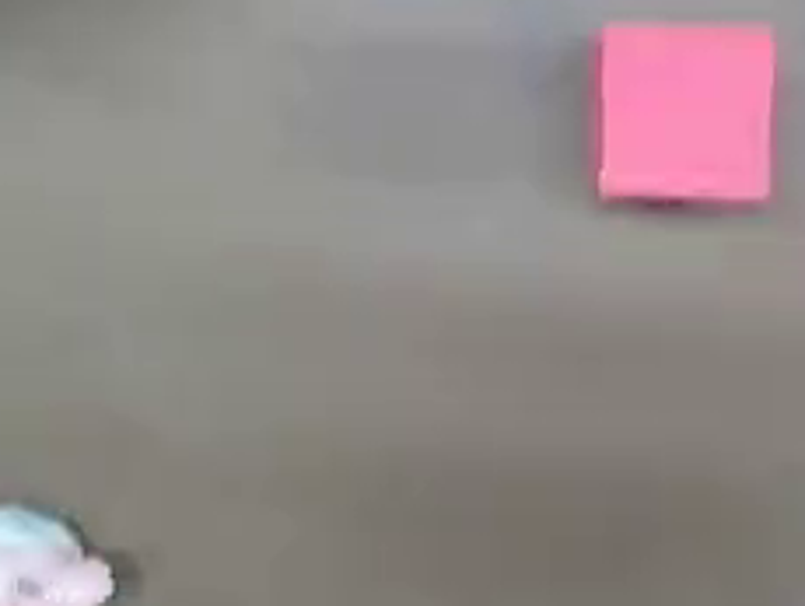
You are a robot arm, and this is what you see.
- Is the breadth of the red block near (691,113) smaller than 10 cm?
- Yes.
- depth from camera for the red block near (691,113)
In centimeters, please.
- Around 47.8 cm.
